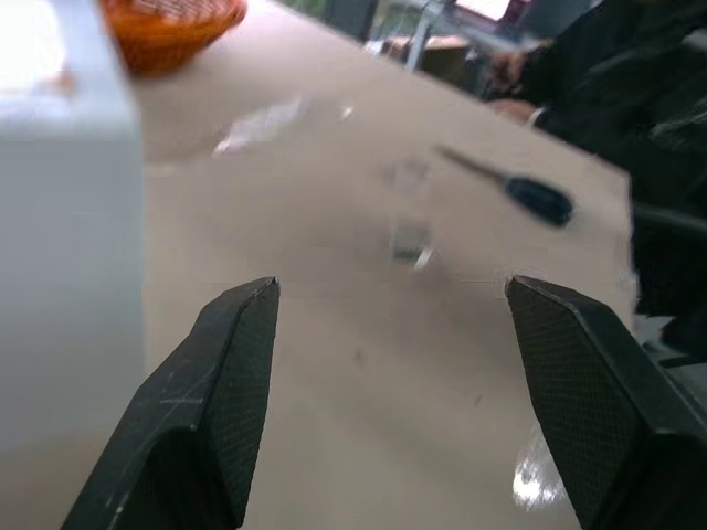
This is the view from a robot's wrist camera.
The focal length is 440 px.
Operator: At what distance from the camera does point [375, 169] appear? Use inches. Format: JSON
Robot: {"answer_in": 16.6}
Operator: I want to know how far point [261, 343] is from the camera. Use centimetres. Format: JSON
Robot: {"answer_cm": 8.5}
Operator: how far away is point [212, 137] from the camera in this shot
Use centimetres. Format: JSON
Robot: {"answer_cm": 37.3}
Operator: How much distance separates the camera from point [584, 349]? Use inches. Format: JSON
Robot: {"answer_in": 2.7}
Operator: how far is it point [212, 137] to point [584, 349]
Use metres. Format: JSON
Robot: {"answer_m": 0.363}
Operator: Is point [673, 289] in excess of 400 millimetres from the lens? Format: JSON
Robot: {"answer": true}
